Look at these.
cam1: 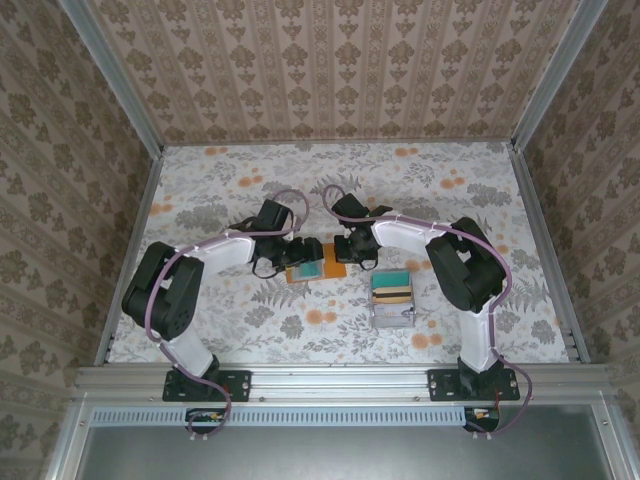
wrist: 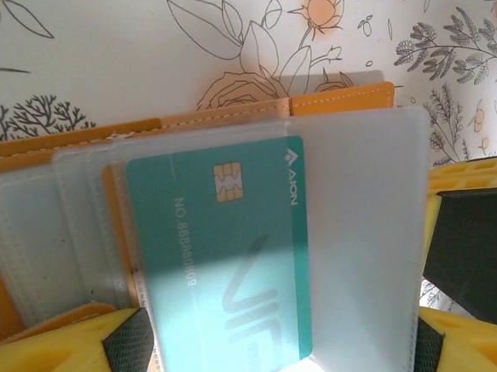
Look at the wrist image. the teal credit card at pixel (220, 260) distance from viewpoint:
3.8 inches
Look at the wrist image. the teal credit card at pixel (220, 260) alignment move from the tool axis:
0.6 inches left and 0.5 inches up
